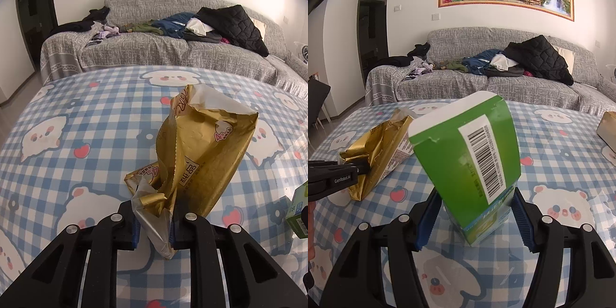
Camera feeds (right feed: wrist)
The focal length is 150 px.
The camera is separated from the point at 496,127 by 0.072 metres.
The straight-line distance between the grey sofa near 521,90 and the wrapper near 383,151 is 0.828 metres.
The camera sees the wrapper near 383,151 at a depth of 0.181 metres.
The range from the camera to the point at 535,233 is 0.064 metres.
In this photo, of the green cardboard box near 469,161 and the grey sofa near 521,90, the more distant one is the grey sofa.
